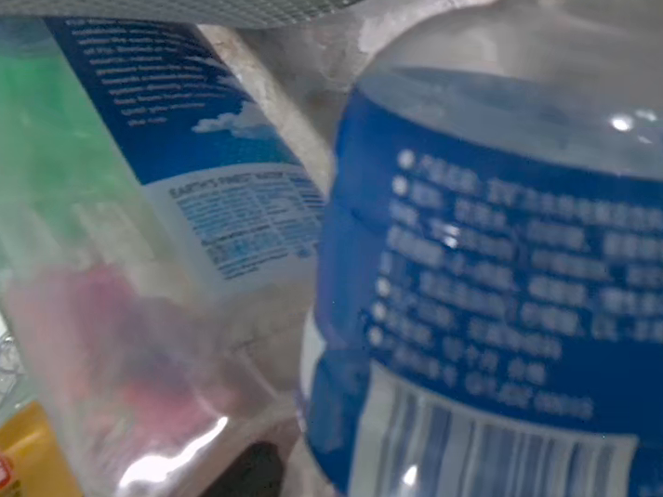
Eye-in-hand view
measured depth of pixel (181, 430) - 0.133 m
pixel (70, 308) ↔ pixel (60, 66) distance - 0.047 m
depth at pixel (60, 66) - 0.153 m
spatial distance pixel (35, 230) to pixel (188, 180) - 0.038 m
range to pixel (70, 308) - 0.152 m
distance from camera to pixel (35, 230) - 0.159 m
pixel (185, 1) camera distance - 0.121 m
